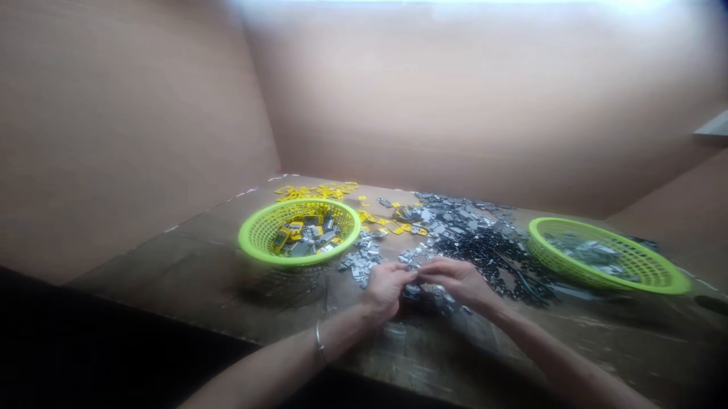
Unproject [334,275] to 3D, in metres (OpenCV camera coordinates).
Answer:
(-0.064, 0.182, 0.339)

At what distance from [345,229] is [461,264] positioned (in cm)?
26.7

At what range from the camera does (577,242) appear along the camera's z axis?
1.470ft

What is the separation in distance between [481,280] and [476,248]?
21.4 cm

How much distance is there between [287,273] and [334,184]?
452 millimetres

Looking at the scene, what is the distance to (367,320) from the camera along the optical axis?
0.709 ft

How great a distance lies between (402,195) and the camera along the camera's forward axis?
65.5 cm

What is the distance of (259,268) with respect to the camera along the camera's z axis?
1.124 feet

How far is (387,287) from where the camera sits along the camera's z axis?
0.771 feet

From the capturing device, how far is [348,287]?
1.051ft

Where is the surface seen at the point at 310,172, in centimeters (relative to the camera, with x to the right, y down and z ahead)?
(-23.3, -16.3, 72.5)

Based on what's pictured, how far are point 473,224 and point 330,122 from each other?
60.8cm

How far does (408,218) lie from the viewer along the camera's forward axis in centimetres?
50.7

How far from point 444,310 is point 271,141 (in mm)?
785

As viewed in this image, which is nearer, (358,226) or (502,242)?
(358,226)

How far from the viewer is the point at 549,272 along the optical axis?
38.3cm

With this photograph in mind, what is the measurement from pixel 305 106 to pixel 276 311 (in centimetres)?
71.0

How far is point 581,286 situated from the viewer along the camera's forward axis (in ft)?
1.217

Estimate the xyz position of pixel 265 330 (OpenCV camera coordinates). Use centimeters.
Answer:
(-14.6, 24.2, 25.4)
